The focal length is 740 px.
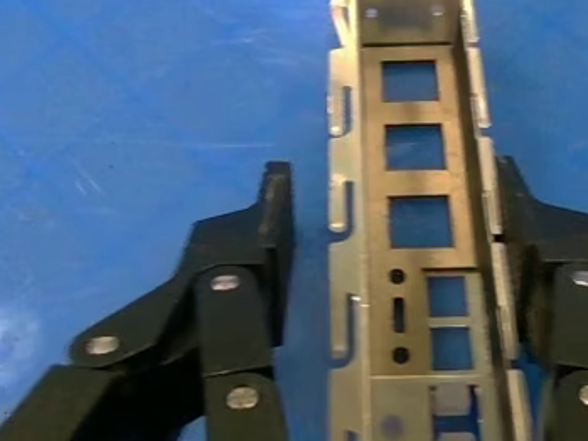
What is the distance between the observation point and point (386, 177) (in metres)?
0.18

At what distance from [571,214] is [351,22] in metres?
0.08

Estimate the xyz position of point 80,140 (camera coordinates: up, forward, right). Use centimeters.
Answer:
(2.1, 19.5, -5.5)

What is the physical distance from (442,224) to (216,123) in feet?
0.21

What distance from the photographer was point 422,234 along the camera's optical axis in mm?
172

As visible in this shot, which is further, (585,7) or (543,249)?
(585,7)

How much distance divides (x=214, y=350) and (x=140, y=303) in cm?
2.0

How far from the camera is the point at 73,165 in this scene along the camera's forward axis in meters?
0.19

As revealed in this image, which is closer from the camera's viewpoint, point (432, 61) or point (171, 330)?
point (171, 330)

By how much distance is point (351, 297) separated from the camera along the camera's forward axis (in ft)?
0.50

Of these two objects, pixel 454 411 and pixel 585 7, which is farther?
pixel 585 7

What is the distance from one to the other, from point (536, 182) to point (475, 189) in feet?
0.08

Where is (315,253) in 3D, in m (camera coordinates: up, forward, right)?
(-0.008, 0.178, 0.006)

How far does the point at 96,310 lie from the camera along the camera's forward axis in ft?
0.56

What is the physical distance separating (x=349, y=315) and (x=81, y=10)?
0.13m

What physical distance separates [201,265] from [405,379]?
1.96 inches

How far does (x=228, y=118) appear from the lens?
0.20 m

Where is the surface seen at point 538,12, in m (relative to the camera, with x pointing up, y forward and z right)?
(0.060, 0.205, 0.071)

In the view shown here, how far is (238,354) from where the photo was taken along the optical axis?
0.348 ft

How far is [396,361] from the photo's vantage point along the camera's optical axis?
0.507ft

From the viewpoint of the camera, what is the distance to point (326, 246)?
0.586ft
